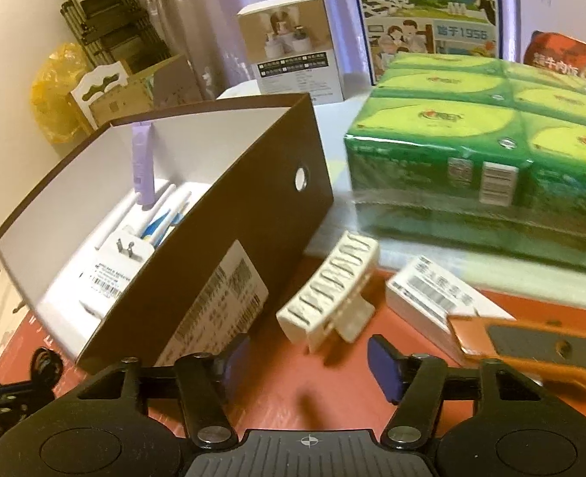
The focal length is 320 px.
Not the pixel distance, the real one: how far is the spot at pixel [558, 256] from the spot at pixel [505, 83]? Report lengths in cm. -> It comes to 17.4 centimeters.
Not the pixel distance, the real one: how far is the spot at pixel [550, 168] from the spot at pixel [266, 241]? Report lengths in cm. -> It comes to 20.6 centimeters.
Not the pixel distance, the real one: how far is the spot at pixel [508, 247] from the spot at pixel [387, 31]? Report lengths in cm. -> It comes to 39.7 centimeters.
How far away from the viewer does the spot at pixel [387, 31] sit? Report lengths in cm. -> 42.3 centimeters.
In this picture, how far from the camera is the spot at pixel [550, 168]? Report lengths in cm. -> Roughly 15.8 centimeters from the viewpoint.
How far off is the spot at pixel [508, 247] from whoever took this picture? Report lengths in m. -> I'd estimate 0.215 meters.
